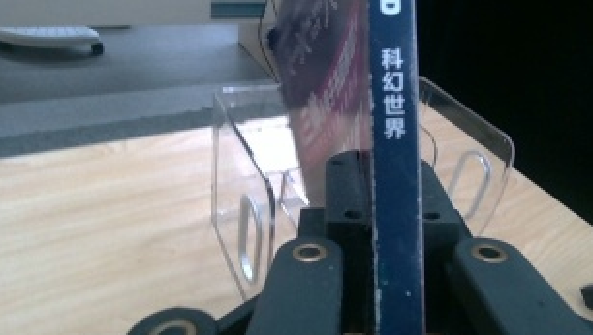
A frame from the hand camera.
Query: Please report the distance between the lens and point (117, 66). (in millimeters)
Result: About 1875 mm
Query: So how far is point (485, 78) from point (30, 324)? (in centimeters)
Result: About 156.2 cm
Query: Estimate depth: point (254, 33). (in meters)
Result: About 2.113 m
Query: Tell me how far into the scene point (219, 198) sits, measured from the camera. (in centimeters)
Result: About 39.5 cm
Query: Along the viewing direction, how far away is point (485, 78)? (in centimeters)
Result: About 151.8 cm
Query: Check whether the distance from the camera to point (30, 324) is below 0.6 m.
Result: Yes
